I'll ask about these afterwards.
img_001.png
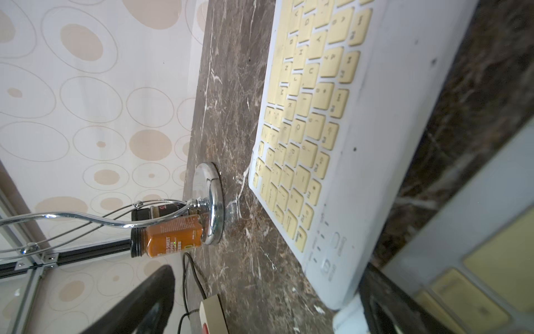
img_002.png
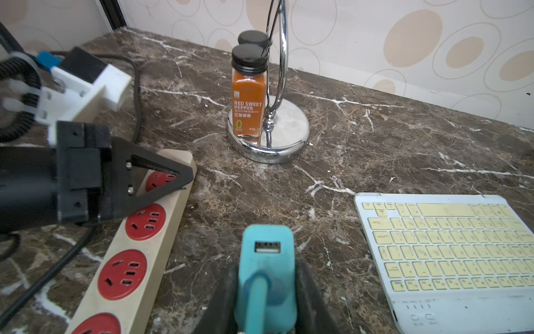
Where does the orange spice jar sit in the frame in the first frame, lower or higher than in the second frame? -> Lower
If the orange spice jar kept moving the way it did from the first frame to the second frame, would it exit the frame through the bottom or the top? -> The top
